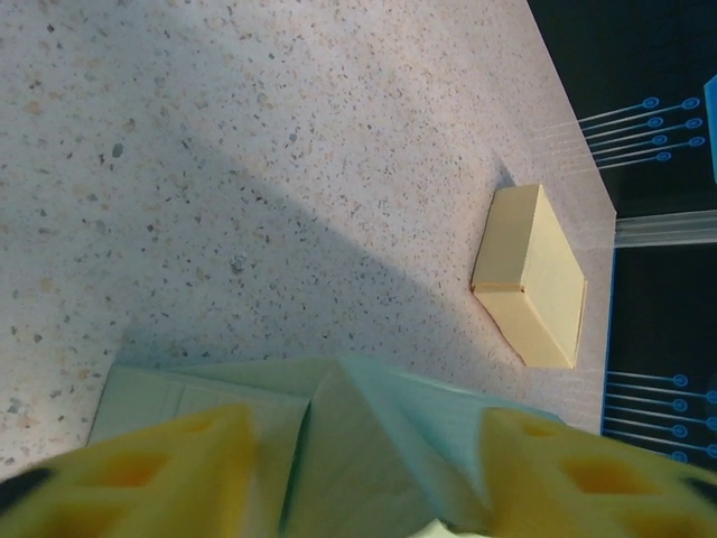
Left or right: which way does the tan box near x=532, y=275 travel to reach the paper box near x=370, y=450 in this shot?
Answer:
left
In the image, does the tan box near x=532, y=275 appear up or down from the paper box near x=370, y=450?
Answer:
up
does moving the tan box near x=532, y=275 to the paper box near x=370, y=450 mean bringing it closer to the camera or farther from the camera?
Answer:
closer
